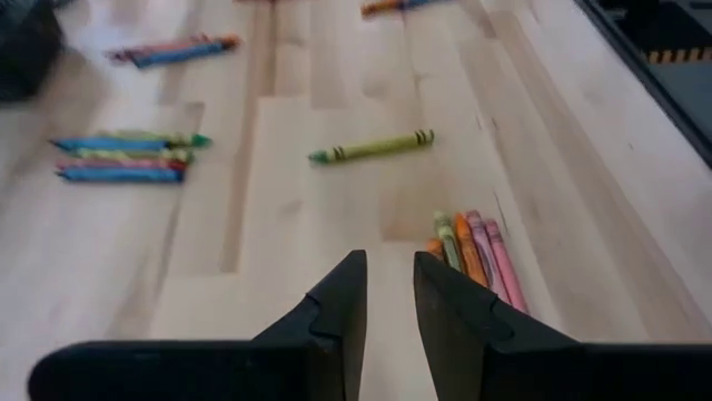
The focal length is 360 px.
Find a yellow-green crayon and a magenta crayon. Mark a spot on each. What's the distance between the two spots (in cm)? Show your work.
Yellow-green crayon: pixel (339, 154), depth ≈ 25.4 cm
Magenta crayon: pixel (473, 216), depth ≈ 22.2 cm
Offset across the image ≈ 9.4 cm
Depth offset = 25.4 − 22.2 = 3.2 cm
Straight-line distance = √(offset across the image² + depth offset²) = √(9.4² + 3.2²) = 9.9 cm
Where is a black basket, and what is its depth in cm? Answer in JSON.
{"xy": [30, 31], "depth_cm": 29.9}
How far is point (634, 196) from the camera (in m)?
0.232
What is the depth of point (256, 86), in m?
0.307
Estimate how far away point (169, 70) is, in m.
0.322
